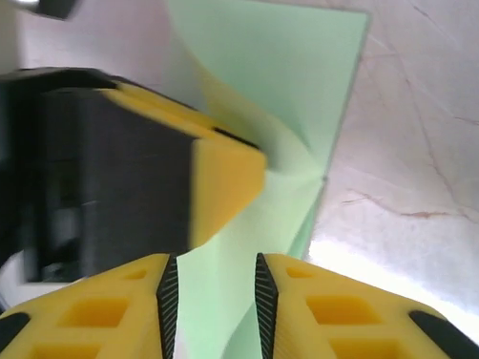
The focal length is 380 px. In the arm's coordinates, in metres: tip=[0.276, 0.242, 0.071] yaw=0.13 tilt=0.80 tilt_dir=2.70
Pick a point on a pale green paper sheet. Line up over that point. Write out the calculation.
Pale green paper sheet: at (270, 67)
Where the gripper would land: (321, 218)
Offset right in the image ~ -0.021 m
Offset up in the image ~ 0.056 m
Image right, in the arm's axes = (cos(yaw), sin(yaw)) = (cos(0.13), sin(0.13)) = (0.992, 0.130)
Image up, in the arm's axes = (-sin(yaw), cos(yaw)) = (-0.130, 0.992)
Move = offset right * image right + offset up * image up = -0.021 * (0.992, 0.130) + 0.056 * (-0.130, 0.992) = (-0.028, 0.053) m
Goal = tip + move = (0.276, 0.242) + (-0.028, 0.053) = (0.248, 0.295) m
Length of the move = sqrt((-0.028)**2 + 0.053**2) = 0.060 m
Lined up before moving (within 0.02 m)? 0.060 >= 0.02, so no
